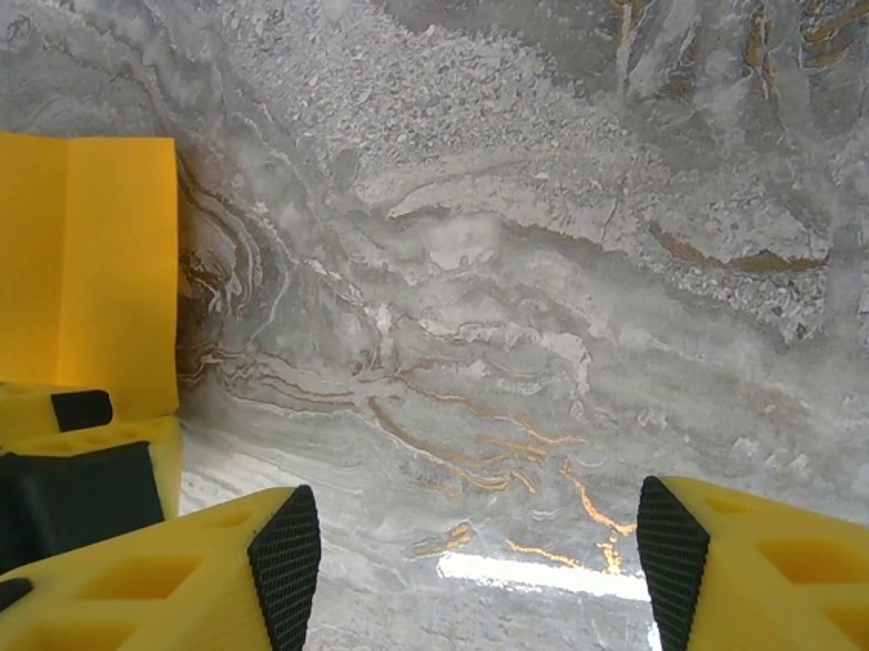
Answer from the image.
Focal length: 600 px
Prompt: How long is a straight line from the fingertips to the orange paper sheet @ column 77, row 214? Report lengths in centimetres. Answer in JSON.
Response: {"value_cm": 23.8}

